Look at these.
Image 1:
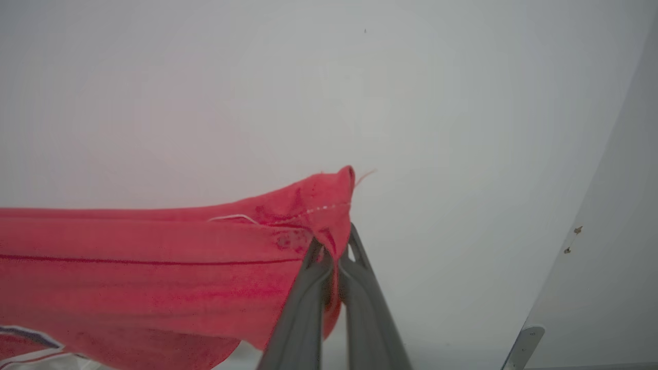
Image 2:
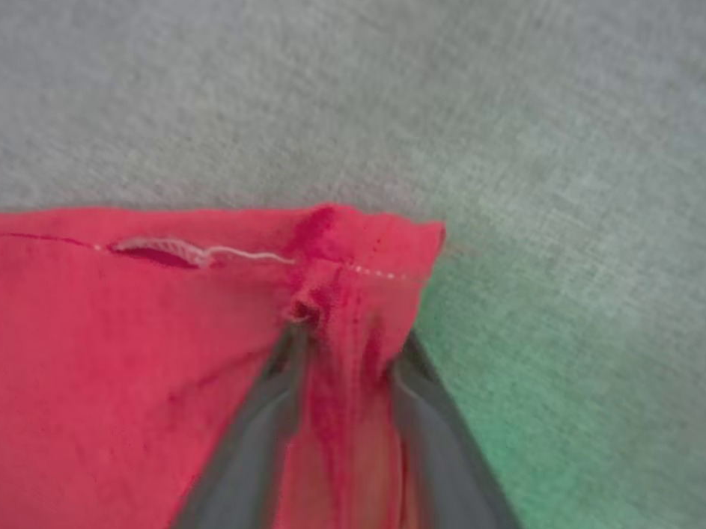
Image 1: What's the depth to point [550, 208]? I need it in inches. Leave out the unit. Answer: 11.6
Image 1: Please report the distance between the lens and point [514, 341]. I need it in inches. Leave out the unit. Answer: 14.8
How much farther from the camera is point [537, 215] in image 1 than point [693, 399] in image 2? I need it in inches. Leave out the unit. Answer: 7.6
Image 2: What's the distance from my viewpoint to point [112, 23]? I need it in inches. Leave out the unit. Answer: 3.8
